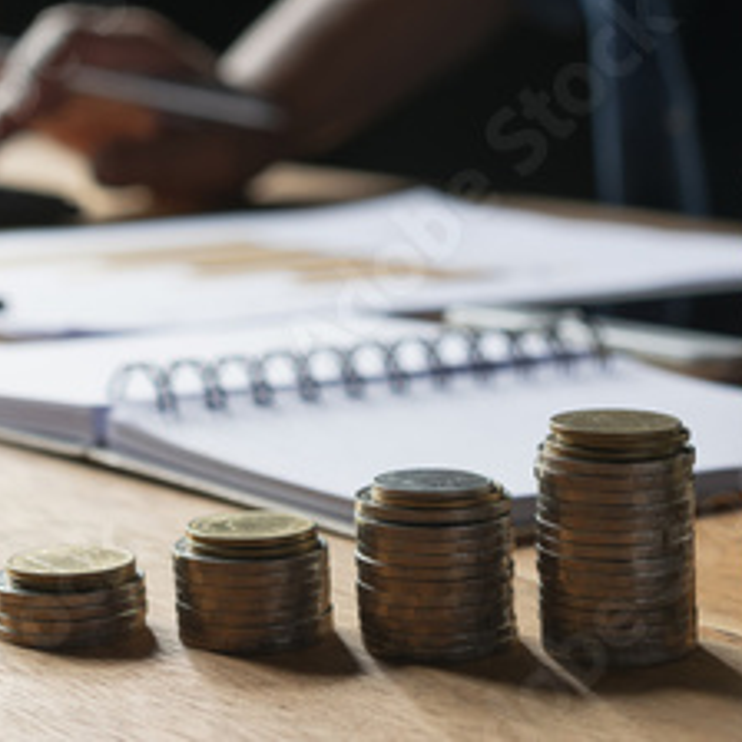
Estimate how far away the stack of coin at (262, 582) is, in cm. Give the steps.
Edge pixels: (173, 584), (330, 585)
Physical size ≈ 2.4 cm
Size in the image = sqrt((330 - 173)^2 + (585 - 584)^2) = 157 px
Focal length ≈ 4620 px
Depth = focal length * physical size / size in the image = 4620 * 2.4 / 157 = 70.6 cm
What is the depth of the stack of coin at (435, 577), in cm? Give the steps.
Edge pixels: (435, 467), (435, 664)
Physical size ≈ 3.1 cm
Size in the image = 664 - 467 = 197 px
Depth = focal length * physical size / size in the image = 4620 * 3.1 / 197 = 72.7 cm
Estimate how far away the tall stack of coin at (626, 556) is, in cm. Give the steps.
Edge pixels: (614, 408), (617, 667)
Physical size ≈ 4.0 cm
Size in the image = sqrt((617 - 614)^2 + (667 - 408)^2) = 259 px
Depth = focal length * physical size / size in the image = 4620 * 4.0 / 259 = 71.4 cm
